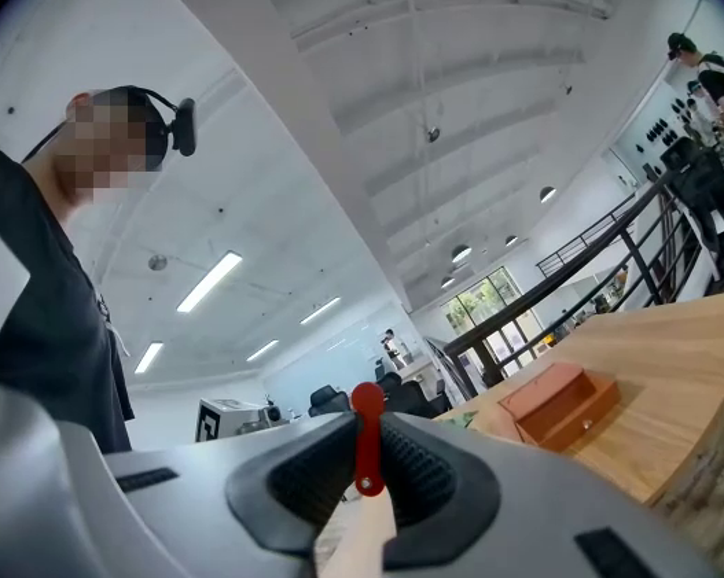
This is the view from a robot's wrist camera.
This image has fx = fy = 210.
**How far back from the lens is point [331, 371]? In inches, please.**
It's 218 inches away.

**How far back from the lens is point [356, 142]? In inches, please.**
It's 105 inches away.

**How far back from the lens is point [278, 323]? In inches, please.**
It's 225 inches away.

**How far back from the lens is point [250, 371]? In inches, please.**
It's 220 inches away.

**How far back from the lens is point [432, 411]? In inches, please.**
It's 57 inches away.

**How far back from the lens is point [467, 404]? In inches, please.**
It's 31 inches away.

